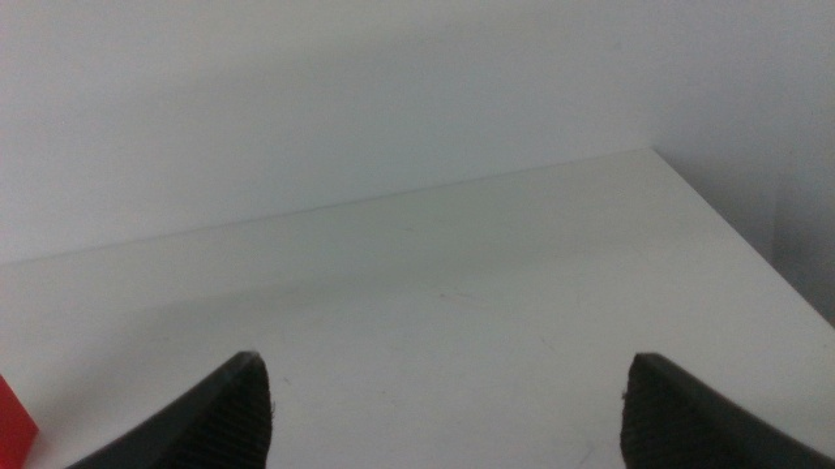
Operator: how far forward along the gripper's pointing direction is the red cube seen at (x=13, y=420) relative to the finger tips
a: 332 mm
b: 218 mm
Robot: b: 218 mm
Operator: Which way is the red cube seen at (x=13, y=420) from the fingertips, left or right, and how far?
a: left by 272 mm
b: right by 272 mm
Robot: a: left by 272 mm
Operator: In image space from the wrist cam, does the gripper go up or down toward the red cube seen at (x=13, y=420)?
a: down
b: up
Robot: a: down
